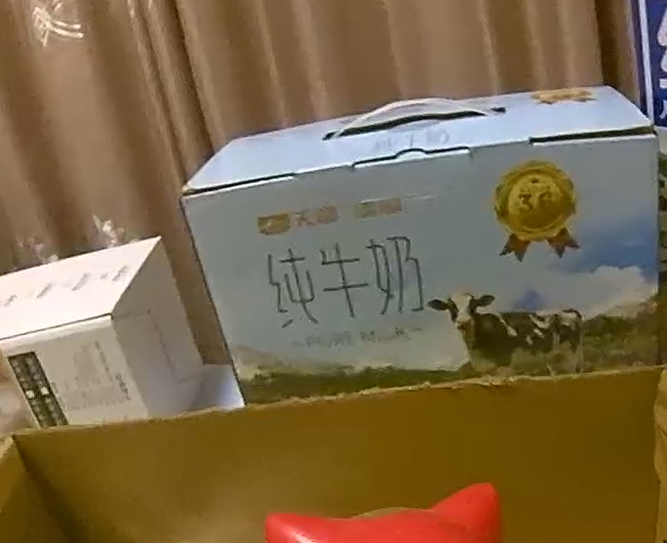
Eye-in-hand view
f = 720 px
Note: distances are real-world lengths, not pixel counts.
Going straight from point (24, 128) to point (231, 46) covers 0.53 metres.
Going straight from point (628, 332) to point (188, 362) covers 0.34 metres.
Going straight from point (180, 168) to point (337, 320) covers 1.07 metres.
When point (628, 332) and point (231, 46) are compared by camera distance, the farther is point (231, 46).
